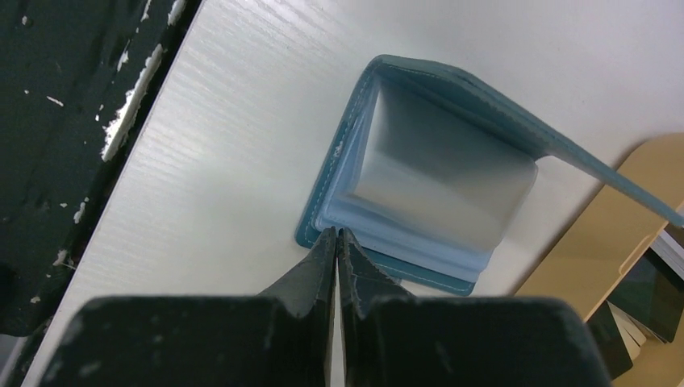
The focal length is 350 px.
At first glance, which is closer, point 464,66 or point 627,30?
point 464,66

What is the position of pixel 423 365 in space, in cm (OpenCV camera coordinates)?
(0.7, 1.5, 3.0)

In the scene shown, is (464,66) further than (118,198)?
Yes

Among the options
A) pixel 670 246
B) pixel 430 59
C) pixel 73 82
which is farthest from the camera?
pixel 670 246

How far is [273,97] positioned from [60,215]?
0.303 feet

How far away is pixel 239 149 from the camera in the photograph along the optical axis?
0.471 ft

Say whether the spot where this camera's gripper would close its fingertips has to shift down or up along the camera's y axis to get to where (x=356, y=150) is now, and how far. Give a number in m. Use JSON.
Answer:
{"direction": "up", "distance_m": 0.036}

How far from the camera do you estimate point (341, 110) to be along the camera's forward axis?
152 mm

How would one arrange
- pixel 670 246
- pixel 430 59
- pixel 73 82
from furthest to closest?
pixel 670 246, pixel 430 59, pixel 73 82

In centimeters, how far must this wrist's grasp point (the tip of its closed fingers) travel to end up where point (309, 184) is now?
2.5

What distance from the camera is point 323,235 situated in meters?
0.133

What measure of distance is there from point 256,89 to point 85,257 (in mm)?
95

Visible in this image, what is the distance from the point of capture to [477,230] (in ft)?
0.571

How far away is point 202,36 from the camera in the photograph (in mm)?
131

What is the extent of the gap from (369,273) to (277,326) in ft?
0.183

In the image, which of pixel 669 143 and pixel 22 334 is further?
pixel 669 143

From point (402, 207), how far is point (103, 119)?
0.125 meters

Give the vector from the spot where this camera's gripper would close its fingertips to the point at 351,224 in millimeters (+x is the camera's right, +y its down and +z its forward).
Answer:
(7, -3, 11)

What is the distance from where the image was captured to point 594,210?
191 mm

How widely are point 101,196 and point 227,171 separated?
0.156 ft

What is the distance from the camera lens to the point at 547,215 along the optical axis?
0.198 m

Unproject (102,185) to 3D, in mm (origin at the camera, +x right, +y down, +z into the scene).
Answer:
(-91, -4, 132)

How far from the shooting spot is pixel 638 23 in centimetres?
18.7

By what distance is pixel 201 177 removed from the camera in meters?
0.142

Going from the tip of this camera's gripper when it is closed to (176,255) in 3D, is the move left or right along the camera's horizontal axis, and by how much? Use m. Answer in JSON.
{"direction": "left", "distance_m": 0.067}

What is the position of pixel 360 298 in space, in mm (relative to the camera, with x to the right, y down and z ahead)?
(4, 22, 75)

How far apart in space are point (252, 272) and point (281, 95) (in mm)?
79
